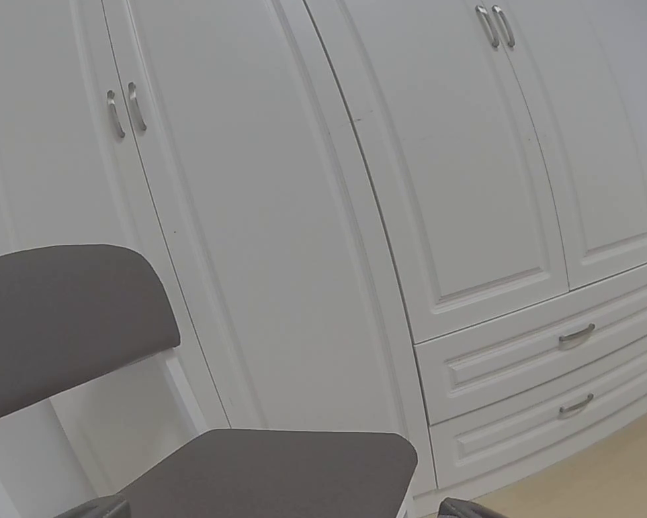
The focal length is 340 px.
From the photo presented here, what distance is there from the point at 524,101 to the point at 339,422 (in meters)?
0.790

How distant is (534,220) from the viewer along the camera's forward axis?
69.1 cm

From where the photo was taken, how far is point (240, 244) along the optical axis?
624mm

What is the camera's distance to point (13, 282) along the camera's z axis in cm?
34.7

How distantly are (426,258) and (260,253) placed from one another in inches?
12.35

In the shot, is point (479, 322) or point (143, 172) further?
point (479, 322)

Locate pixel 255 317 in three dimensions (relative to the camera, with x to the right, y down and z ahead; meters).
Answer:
(-0.126, 0.107, 0.625)

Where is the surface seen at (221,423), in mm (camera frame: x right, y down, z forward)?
(-202, 326, 612)

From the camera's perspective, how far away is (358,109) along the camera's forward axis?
65.0cm

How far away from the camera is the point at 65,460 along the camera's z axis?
28.29 inches

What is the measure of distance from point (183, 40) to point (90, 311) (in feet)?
1.818

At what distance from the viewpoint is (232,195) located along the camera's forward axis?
623 mm

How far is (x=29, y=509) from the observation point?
0.514m

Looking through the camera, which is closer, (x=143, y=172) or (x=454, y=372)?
(x=143, y=172)

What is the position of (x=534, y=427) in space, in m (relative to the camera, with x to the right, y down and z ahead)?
(0.520, 0.372, 0.693)

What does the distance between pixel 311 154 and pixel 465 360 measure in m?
0.502

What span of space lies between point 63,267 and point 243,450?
1.230 ft

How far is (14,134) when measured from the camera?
572 mm

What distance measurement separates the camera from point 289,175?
2.083 ft

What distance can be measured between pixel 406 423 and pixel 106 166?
80.1cm
